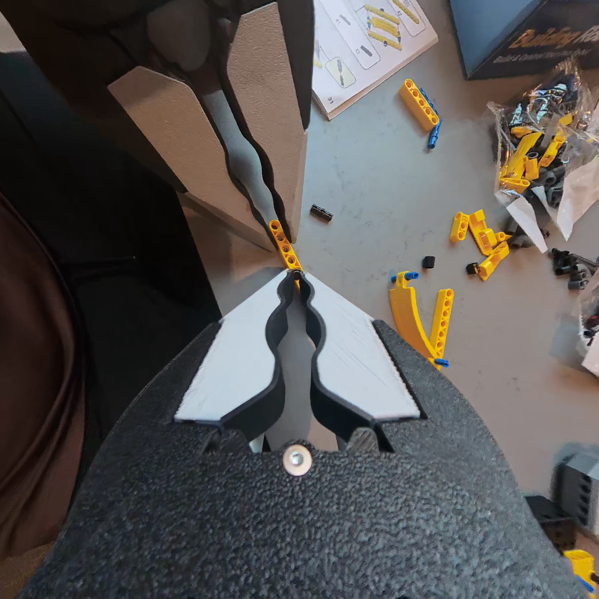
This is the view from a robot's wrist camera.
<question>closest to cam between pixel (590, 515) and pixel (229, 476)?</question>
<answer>pixel (229, 476)</answer>
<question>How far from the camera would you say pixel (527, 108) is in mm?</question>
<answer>about 203mm</answer>
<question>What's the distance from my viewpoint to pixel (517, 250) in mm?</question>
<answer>about 221mm</answer>
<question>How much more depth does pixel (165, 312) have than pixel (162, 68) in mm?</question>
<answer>about 164mm</answer>
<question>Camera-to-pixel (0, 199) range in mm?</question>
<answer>about 200mm</answer>
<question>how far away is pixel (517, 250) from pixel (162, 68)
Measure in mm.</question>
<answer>about 277mm</answer>
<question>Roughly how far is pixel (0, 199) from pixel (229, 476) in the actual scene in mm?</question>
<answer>about 293mm</answer>
